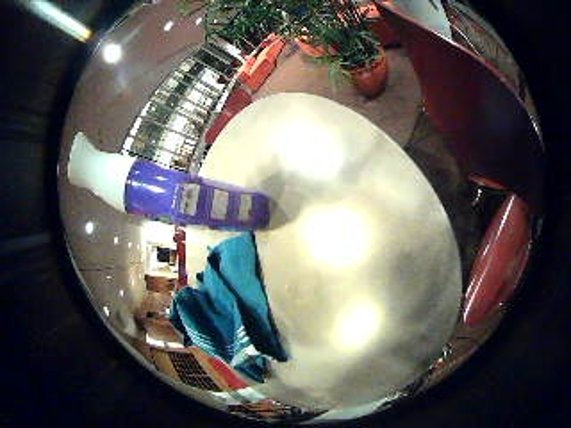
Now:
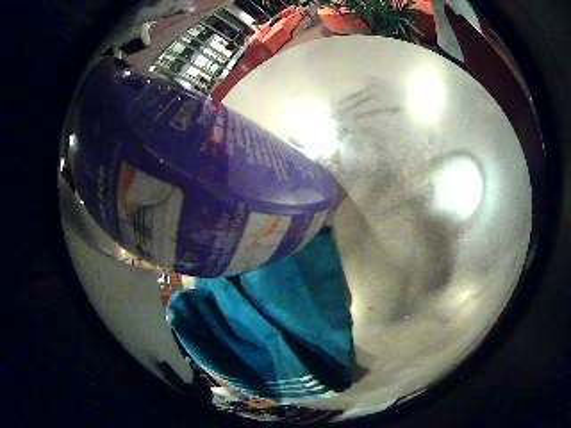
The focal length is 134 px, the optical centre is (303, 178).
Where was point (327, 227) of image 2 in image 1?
[249, 228]
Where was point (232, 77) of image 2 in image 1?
[220, 120]
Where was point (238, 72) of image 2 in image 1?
[224, 115]
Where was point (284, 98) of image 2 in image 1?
[240, 153]
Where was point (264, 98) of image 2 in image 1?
[232, 151]
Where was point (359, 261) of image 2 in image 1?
[261, 245]
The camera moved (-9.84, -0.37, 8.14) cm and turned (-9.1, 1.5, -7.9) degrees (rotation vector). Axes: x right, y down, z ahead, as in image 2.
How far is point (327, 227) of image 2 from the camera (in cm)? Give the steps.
Match in image 1: (249, 228)
Lens distortion: small
Without the rotation = (249, 228) rotated by (9.1, -1.5, 7.9) degrees = (242, 198)
Parallax in x = 242 − 327 = -85 px
Pixels from centre = 242 − 303 = -61 px
Depth = (focal length × move right − pixels from centre × move ahead) ÷ parallax = (134 × (-9.84) − (-61) × 8.14) ÷ (-85) = (-1318.56 − (-496.54)) ÷ (-85) = -822.02 ÷ (-85) = 9.7 cm
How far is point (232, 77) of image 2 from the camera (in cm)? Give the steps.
Match in image 1: (220, 120)
Lens distortion: too large to triangulate
Estimated depth ≈ 52.7 cm
